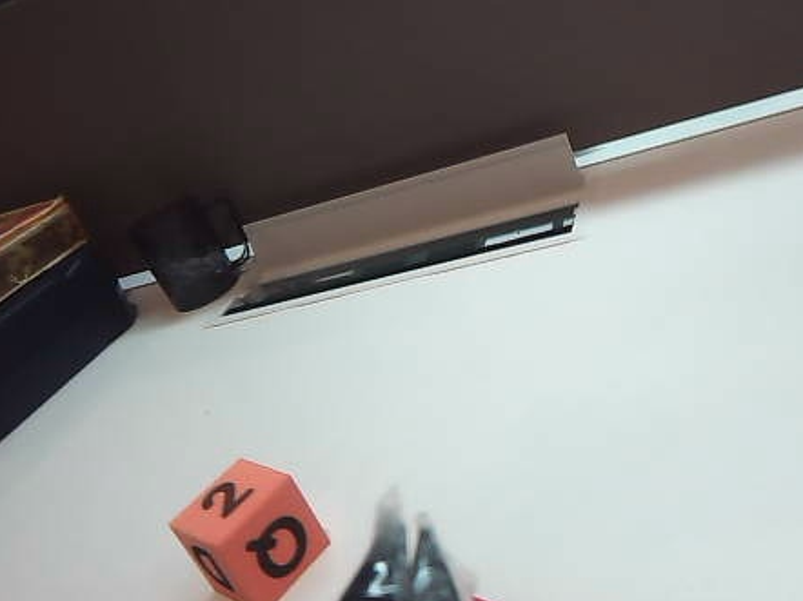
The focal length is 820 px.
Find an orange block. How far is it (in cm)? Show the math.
Position in the image: (251, 534)
Edges: (209, 484), (296, 579)
Apparent span = √((296 − 209)² + (579 − 484)²) = 129 px
Actual span ≈ 7.1 cm
Depth = focal length × actual span / apparent span = 820 × 7.1 / 129 = 45.1 cm
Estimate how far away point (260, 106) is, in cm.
83.9
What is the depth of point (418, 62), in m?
0.786
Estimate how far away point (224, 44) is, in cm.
81.2
